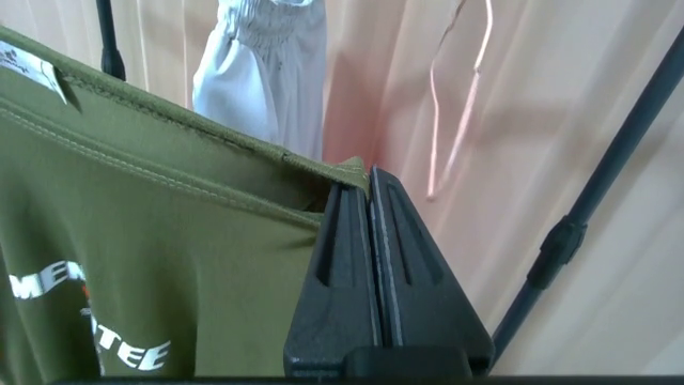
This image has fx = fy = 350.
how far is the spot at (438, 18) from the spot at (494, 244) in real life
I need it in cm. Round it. 48 centimeters.
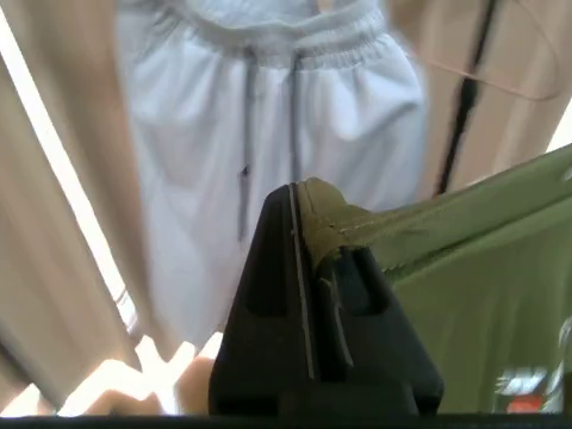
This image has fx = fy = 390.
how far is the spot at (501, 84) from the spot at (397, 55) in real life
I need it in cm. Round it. 92 centimeters.
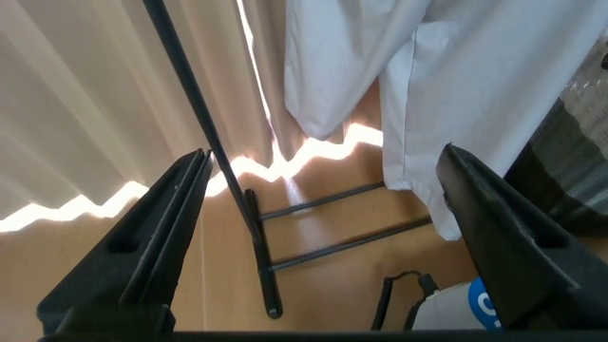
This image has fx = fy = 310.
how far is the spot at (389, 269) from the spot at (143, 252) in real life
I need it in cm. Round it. 83 centimeters.
